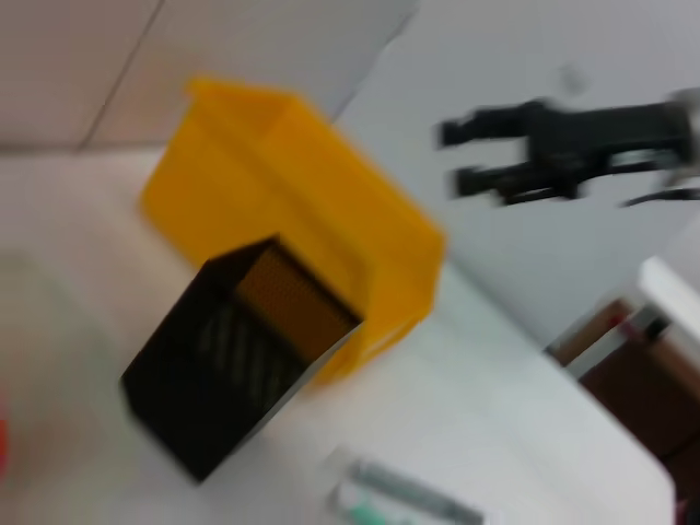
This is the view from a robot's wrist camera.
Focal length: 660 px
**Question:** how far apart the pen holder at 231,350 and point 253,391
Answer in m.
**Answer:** 0.023 m.

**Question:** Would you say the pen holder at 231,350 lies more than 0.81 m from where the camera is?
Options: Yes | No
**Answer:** No

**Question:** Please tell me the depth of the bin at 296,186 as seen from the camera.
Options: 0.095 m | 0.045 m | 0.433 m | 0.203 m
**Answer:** 0.433 m

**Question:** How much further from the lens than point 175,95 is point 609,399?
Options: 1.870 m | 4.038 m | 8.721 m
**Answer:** 1.870 m

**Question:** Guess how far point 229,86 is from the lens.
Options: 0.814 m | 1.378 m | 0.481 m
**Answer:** 0.481 m

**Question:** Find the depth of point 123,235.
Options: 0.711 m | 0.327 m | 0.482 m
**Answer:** 0.482 m

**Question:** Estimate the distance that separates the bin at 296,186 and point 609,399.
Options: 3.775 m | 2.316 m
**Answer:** 2.316 m

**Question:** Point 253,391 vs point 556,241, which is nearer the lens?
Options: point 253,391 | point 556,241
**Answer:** point 253,391

